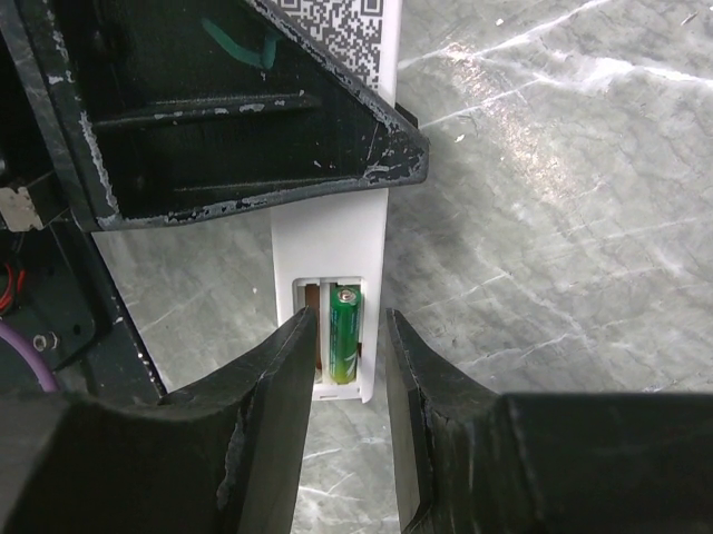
Camera distance of the spot at pixel 230,325 (centimetres)? Roughly 22.9 centimeters
From the camera, how far is the spot at pixel 377,411 (centimetres)? Roughly 20.2 centimeters
Which of these two is further from the camera: the spot at pixel 337,347, the spot at pixel 352,465? The spot at pixel 352,465
Say whether the spot at pixel 574,348 sits closer to the lens than the spot at pixel 467,383 does. No
depth of the spot at pixel 328,259
I need it in centimetres. Roughly 13.8 centimeters
